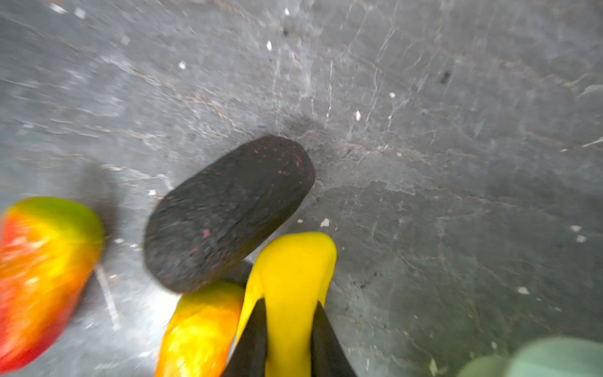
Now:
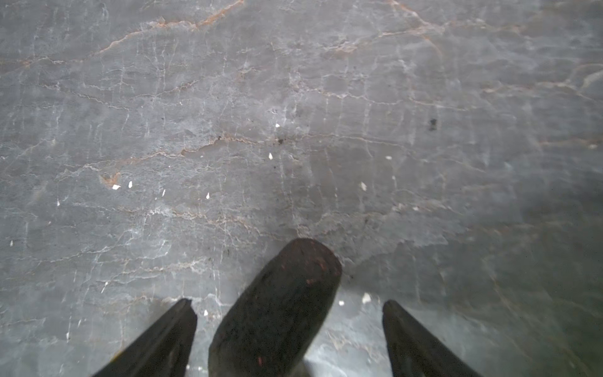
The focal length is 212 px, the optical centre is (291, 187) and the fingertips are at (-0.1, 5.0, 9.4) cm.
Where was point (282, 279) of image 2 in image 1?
[251, 162]
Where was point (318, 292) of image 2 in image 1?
[287, 186]
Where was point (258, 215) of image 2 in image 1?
[237, 108]
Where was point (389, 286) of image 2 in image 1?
[350, 218]
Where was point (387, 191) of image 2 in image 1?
[379, 129]
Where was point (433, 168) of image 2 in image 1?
[429, 121]
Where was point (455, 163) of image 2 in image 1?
[450, 124]
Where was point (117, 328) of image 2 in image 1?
[37, 180]
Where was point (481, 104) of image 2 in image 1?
[495, 75]
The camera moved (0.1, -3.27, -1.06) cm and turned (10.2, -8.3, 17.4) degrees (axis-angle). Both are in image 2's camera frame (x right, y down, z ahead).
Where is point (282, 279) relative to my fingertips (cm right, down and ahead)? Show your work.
In image 1: (251, 162)
Lens distortion: small, but non-square pixels can throw off triangulation
Depth by eye ≈ 10.9 cm
Right of the camera ≈ -0.5 cm
Down from the camera ≈ 4.4 cm
From the fingertips = (right, down, depth) − fingertips = (-0.5, 4.4, 10.9) − (-0.1, 5.0, 9.4) = (-0.4, -0.6, 1.5) cm
If I closed now, would that point be between the fingertips? no
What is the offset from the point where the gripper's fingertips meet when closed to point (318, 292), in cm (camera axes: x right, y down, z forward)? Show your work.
In image 1: (287, 186)
Lens distortion: small, but non-square pixels can throw off triangulation
Depth by eye ≈ 11.0 cm
Right of the camera ≈ 1.4 cm
Down from the camera ≈ 5.1 cm
From the fingertips = (right, down, depth) − fingertips = (1.4, 5.1, 11.0) − (-0.1, 5.0, 9.4) = (1.5, 0.1, 1.6) cm
If I closed now, would that point be between the fingertips? maybe
